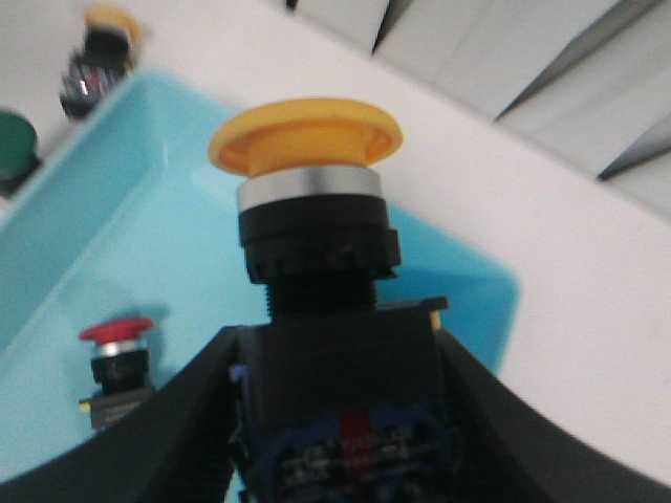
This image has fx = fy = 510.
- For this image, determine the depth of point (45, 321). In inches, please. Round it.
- 12 inches
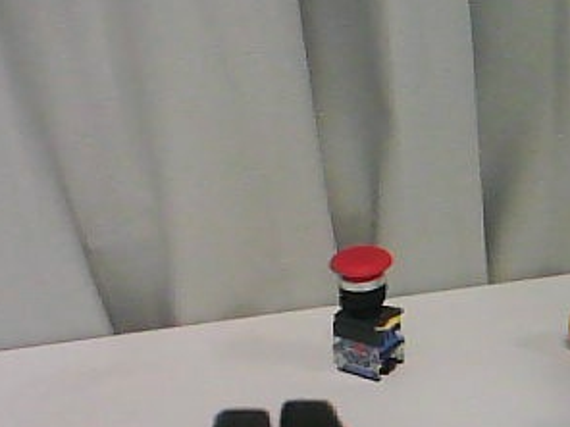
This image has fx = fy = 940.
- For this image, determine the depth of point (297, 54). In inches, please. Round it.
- 24 inches
